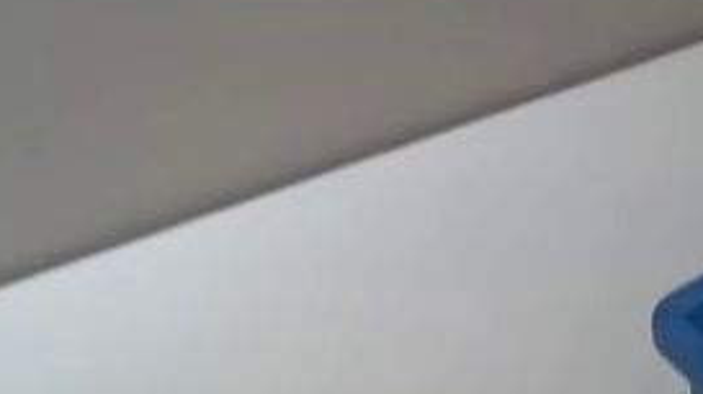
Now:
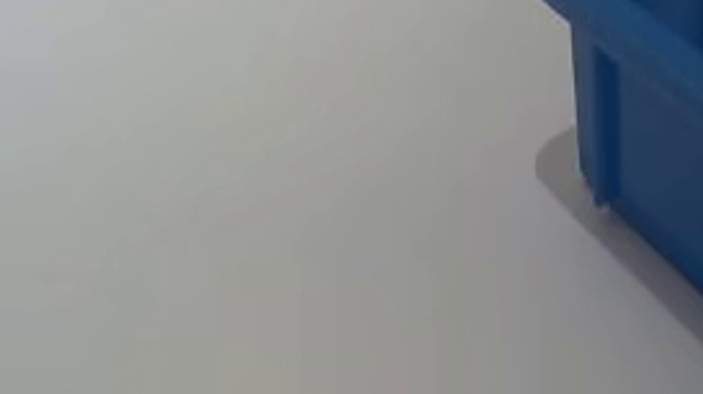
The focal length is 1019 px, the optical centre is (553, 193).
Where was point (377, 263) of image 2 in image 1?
out of view
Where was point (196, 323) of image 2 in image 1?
out of view
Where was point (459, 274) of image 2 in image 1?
out of view
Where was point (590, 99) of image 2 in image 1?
out of view
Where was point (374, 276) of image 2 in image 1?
out of view
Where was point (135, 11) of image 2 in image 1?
[325, 323]
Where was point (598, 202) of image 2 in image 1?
out of view
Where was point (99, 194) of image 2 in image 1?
out of view
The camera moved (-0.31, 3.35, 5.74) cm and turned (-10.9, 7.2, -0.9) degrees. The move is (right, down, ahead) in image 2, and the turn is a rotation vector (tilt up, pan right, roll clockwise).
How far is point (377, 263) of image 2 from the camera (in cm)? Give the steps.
Match in image 1: out of view, so can't triangulate
Depth ≈ 25.5 cm
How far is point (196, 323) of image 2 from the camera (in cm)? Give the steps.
Match in image 1: out of view, so can't triangulate
Depth ≈ 24.3 cm
